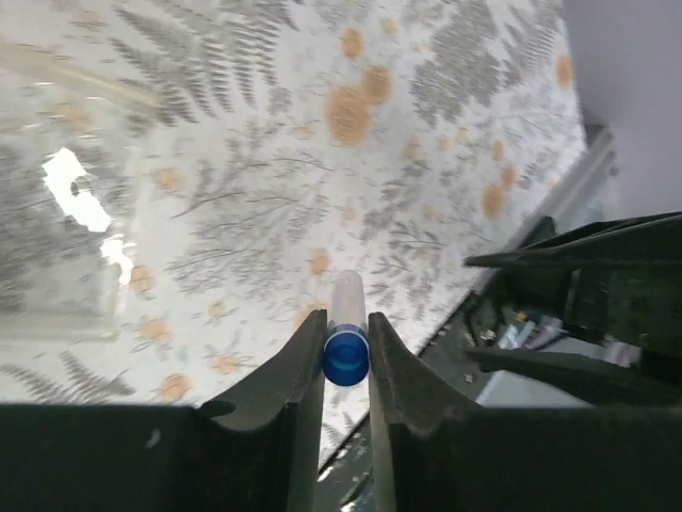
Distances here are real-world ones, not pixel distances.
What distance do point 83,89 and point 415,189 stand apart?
274mm

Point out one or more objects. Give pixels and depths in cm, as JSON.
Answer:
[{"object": "blue cap", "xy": [345, 352], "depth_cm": 12.5}]

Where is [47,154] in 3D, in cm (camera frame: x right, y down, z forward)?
(-15.5, -5.4, 24.5)

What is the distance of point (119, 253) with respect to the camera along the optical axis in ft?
0.897

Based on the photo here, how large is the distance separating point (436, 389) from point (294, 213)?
275mm

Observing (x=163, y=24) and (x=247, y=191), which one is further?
(x=247, y=191)

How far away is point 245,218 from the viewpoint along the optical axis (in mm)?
322

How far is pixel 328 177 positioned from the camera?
0.362 m

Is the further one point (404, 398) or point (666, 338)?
point (666, 338)

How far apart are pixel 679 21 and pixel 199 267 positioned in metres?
0.626

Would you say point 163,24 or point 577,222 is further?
point 577,222

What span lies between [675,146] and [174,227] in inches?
26.92

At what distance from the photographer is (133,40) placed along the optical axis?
264 millimetres

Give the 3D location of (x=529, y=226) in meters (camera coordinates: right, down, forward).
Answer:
(0.236, -0.037, 0.566)

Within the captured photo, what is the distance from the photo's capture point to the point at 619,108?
2.119 feet

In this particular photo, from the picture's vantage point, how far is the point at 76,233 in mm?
258

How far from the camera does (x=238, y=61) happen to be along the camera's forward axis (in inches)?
11.99

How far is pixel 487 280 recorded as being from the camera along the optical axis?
51.9 cm
